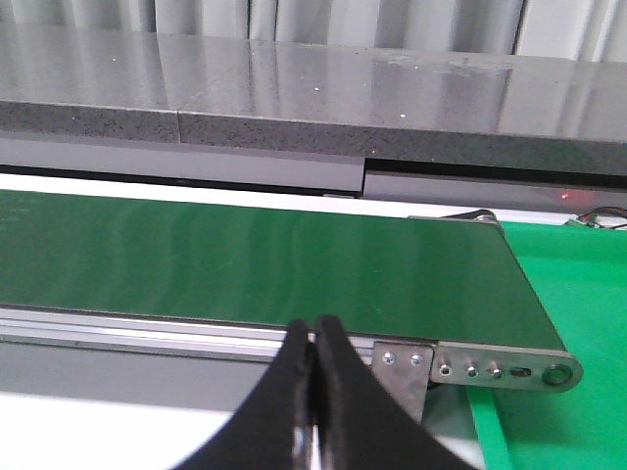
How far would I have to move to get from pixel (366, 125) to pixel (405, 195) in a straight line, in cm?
10.8 cm.
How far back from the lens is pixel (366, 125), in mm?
555 mm.
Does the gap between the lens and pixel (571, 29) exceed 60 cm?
Yes.
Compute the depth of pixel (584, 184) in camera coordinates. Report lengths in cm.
58.7 cm.
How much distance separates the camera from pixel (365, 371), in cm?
8.7 cm.
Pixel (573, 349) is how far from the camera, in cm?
37.7 cm.
